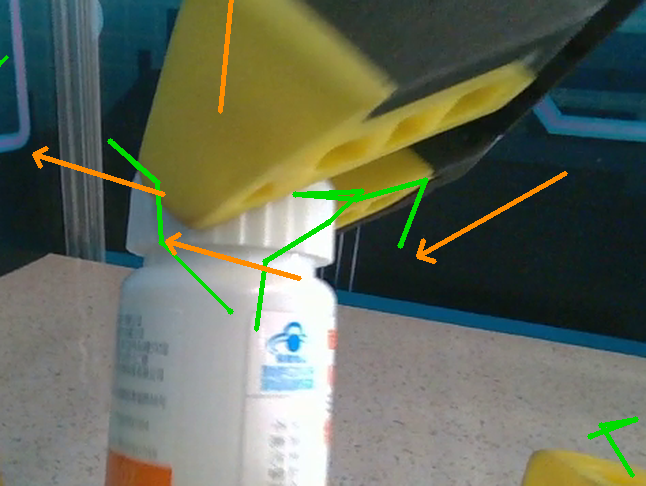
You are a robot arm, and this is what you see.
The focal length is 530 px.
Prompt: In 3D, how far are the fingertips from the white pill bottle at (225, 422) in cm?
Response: about 1.3 cm

